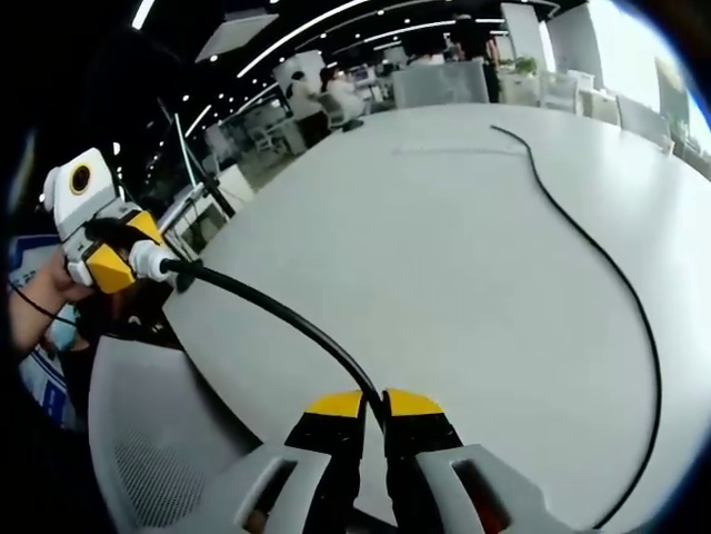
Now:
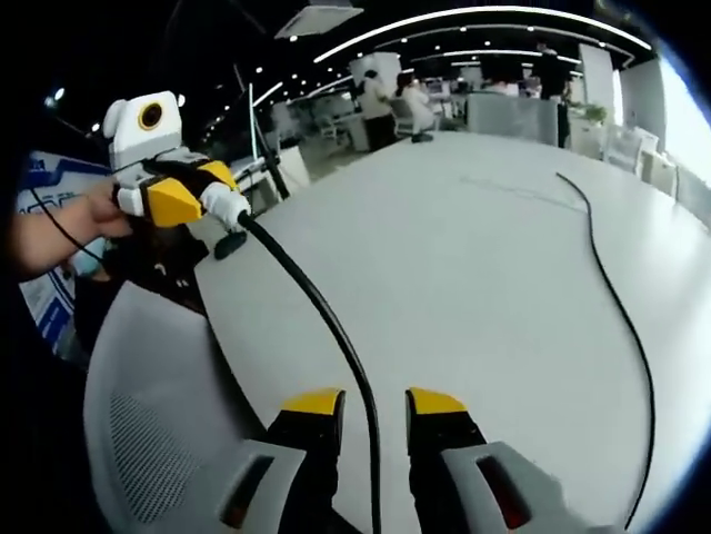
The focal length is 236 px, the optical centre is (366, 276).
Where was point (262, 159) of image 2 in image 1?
[201, 184]
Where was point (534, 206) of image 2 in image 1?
[473, 161]
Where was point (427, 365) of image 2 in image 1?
[396, 337]
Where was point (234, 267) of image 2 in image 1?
[197, 297]
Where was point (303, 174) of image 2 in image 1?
[246, 189]
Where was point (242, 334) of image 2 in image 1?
[219, 357]
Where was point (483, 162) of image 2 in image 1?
[416, 134]
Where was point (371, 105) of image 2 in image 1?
[301, 106]
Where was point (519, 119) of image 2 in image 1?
[448, 86]
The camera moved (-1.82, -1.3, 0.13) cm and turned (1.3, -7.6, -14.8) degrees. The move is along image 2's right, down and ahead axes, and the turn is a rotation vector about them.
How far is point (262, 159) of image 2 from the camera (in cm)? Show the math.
Match in image 1: (201, 184)
Lens distortion: too large to triangulate
Depth ≈ 56.9 cm
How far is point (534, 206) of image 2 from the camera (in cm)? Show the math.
Match in image 1: (473, 161)
Lens distortion: too large to triangulate
Depth ≈ 35.0 cm
